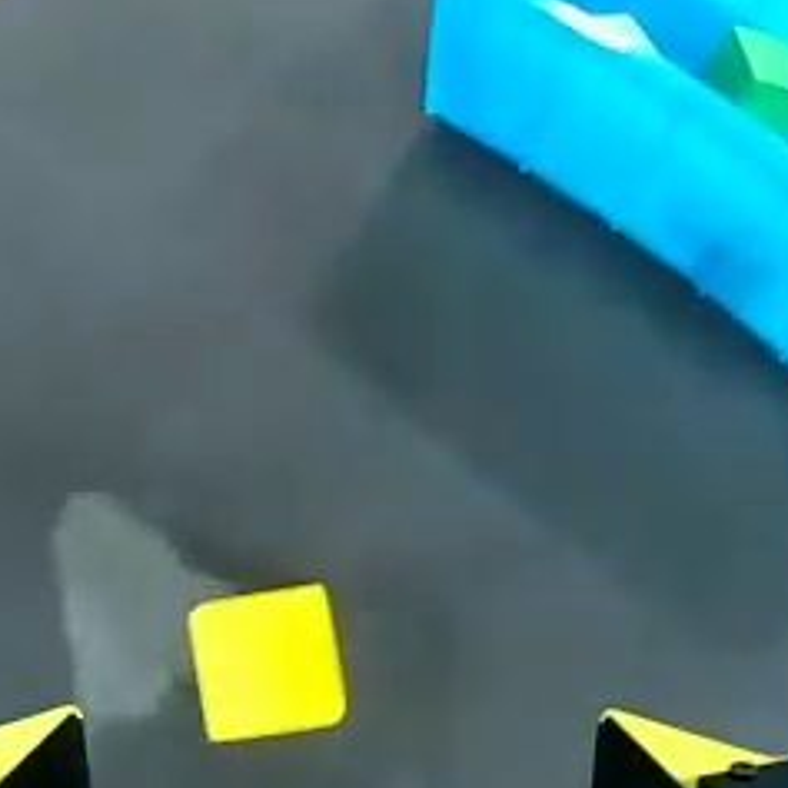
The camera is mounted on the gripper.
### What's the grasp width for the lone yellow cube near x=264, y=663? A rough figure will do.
around 3 cm

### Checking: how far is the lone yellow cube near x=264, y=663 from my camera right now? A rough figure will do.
around 15 cm

